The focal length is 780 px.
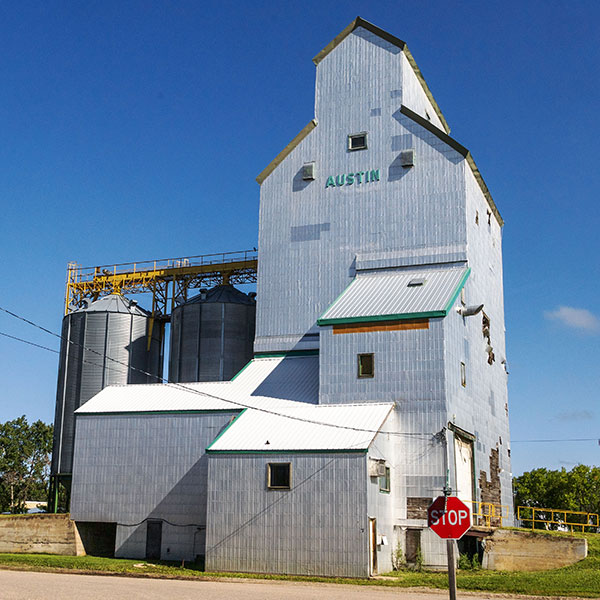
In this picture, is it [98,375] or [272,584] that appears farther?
[98,375]

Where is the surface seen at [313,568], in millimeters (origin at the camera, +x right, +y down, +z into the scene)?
(551, 10965, 31984)

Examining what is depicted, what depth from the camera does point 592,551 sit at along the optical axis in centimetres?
3556

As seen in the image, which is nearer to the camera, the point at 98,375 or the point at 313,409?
the point at 313,409

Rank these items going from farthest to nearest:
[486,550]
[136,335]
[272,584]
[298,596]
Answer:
1. [136,335]
2. [486,550]
3. [272,584]
4. [298,596]

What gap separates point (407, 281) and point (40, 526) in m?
23.7

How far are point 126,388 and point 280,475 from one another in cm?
1579

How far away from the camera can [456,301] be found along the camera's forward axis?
39.6m

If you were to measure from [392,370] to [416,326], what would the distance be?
2417mm

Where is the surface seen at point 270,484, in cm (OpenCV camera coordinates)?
(-127, 795, 3375)

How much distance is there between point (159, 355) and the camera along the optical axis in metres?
59.3

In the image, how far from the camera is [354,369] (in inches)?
1518

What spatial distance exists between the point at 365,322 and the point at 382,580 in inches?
507

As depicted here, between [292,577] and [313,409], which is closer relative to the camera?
[292,577]

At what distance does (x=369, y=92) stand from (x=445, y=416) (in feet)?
70.4

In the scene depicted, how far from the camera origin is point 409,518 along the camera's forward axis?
3584 cm

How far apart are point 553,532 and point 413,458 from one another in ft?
25.8

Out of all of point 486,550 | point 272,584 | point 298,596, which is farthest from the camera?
point 486,550

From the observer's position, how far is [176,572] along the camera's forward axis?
3306 centimetres

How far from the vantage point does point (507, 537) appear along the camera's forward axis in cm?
3569

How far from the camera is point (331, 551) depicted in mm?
31953

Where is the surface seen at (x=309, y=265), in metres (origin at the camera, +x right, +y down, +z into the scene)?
(0.57, -2.07, 47.09)

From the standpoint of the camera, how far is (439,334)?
37250mm
